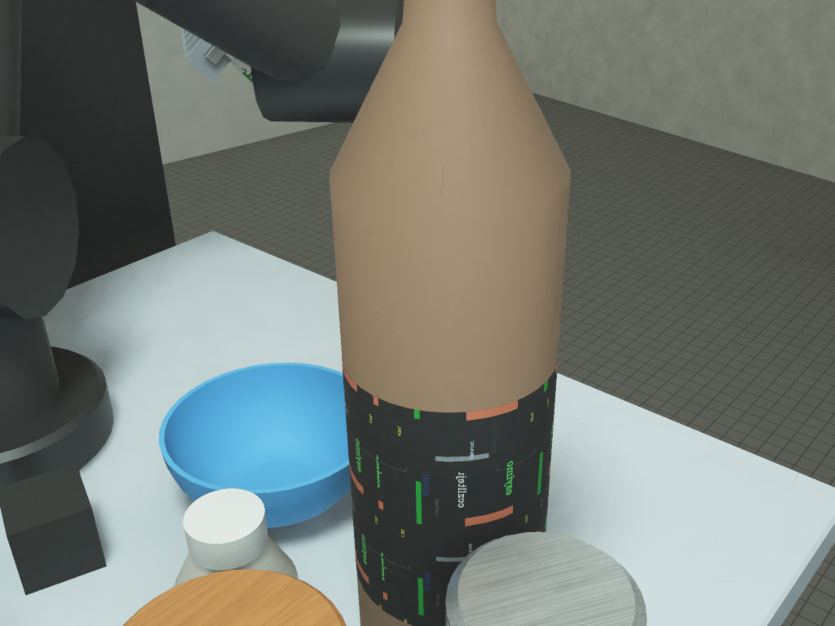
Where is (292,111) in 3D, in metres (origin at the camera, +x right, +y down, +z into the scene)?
(-0.097, -0.157, 0.702)

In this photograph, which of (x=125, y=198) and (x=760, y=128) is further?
(x=760, y=128)

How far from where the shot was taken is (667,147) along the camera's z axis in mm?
3531

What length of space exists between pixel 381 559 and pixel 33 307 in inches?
9.85

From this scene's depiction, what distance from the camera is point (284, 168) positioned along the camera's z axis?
134.12 inches

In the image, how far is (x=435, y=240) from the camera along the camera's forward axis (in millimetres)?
298

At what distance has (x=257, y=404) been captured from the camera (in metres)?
0.558

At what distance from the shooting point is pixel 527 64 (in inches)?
165.42

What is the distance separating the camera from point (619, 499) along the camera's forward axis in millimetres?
519

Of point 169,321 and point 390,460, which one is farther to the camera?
point 169,321

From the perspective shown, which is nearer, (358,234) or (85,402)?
(358,234)

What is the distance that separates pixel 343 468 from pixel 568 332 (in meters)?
1.904

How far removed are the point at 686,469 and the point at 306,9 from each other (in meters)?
0.403

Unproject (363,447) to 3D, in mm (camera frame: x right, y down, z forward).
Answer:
(-22, 54, 361)

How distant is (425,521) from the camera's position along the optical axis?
0.359 m

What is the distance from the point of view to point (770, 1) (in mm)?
3161

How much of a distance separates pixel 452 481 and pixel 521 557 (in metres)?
0.046
